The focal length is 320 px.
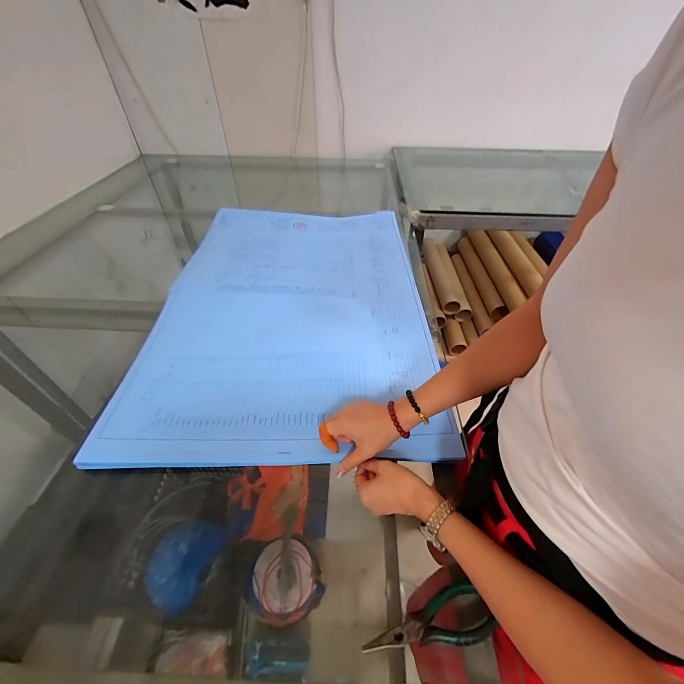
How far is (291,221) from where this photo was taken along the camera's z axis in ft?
3.641

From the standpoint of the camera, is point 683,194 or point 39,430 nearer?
point 683,194

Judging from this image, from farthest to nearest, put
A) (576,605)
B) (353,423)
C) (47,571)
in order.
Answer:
(47,571) > (353,423) > (576,605)

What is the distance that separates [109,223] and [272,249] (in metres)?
1.321

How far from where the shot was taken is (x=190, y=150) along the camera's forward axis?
2.292 m

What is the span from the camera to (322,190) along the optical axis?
69.73 inches

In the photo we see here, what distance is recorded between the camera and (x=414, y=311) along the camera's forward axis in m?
0.735

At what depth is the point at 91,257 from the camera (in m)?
1.732

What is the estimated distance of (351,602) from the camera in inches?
41.95

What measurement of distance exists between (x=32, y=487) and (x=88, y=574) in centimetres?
41.7

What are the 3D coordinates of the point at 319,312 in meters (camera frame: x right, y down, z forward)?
(-0.053, -0.070, 0.755)

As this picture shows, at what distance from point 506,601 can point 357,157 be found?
6.487 feet

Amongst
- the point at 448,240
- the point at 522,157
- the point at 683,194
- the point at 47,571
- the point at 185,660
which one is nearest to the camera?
the point at 683,194

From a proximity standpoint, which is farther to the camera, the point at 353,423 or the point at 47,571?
the point at 47,571

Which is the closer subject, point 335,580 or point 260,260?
point 260,260

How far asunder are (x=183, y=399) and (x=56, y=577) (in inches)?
51.87

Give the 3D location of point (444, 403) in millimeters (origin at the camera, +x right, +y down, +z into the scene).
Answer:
(144, 87, 445)

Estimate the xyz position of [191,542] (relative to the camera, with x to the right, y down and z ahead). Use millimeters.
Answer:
(-425, 564, 891)

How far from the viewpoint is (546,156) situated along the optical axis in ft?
5.402

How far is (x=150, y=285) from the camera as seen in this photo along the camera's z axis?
6.204 ft

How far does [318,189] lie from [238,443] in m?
1.623

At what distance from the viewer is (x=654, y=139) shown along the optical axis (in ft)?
0.668

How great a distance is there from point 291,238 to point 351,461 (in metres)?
0.772
